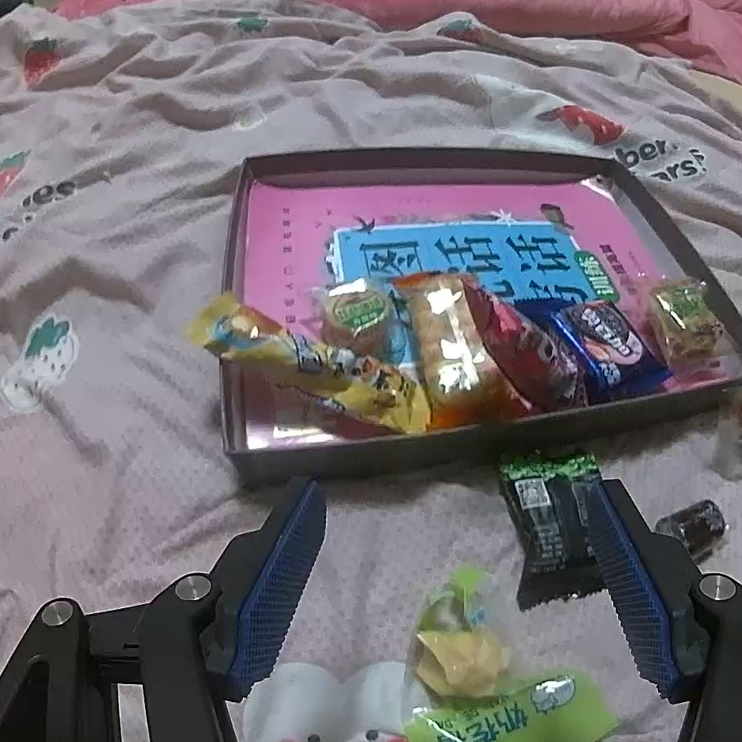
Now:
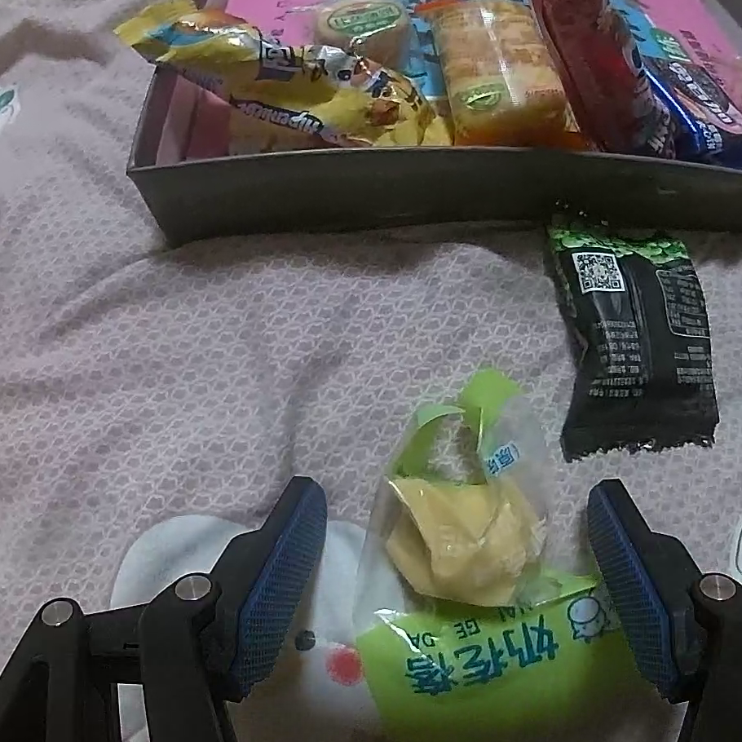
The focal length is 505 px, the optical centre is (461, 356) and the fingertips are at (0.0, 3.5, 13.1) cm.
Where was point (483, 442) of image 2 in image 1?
[467, 607]
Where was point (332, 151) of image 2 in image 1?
[360, 441]
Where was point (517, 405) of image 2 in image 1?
[487, 583]
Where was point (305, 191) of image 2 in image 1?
[342, 460]
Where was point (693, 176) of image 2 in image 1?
[598, 413]
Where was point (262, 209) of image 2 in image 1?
[313, 470]
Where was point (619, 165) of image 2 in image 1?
[543, 420]
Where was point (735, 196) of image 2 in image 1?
[634, 411]
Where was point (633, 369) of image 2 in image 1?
[557, 553]
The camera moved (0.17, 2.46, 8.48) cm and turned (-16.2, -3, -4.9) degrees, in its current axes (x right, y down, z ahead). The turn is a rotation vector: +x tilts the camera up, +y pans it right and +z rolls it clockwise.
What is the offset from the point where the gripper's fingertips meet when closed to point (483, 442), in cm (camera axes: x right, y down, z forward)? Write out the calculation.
Same point in image 1: (467, 607)
Lens distortion: too large to triangulate
Estimated depth ≈ 10.9 cm
Right of the camera = (x - centre x) * depth / focal length = (483 - 461) * 10.9 / 505 = 0.5 cm
Down from the camera = (y - centre y) * depth / focal length = (442 - 356) * 10.9 / 505 = 1.9 cm
From the fingertips = (right, down, depth) - fingertips = (0.5, 1.9, 10.9) - (0.0, 3.5, 13.1) = (0.5, -1.6, -2.2) cm
Between the fingers? no
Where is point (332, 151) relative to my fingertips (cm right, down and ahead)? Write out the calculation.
Same point in image 1: (360, 441)
Lens distortion: too large to triangulate
Estimated depth ≈ 11.4 cm
Right of the camera ≈ -3.2 cm
Down from the camera ≈ -5.1 cm
From the fingertips = (right, down, depth) - fingertips = (-3.2, -5.1, 11.4) - (0.0, 3.5, 13.1) = (-3.2, -8.6, -1.7) cm
Between the fingers? no
